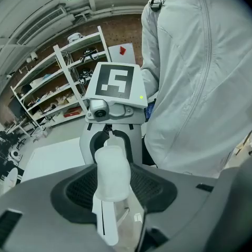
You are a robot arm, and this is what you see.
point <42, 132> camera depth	1.89 m.
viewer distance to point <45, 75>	1.25 m.
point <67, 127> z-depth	2.22 m.
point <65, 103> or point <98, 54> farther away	Point <65, 103>.
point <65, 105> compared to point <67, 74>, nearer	Point <67, 74>.
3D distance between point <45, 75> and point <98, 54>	1.56 m.
